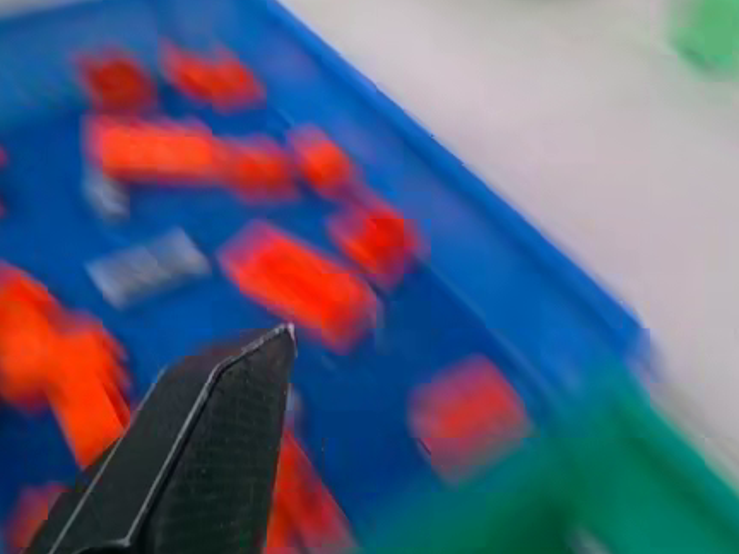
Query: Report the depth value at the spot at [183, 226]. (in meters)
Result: 0.328 m.
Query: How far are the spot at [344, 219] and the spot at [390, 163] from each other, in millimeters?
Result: 35 mm.
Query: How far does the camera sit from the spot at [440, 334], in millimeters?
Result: 279 mm.
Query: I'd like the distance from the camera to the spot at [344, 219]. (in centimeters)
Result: 32.8 cm.
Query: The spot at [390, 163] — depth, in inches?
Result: 12.6 in.
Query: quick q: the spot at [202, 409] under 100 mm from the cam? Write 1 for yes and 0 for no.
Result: 1
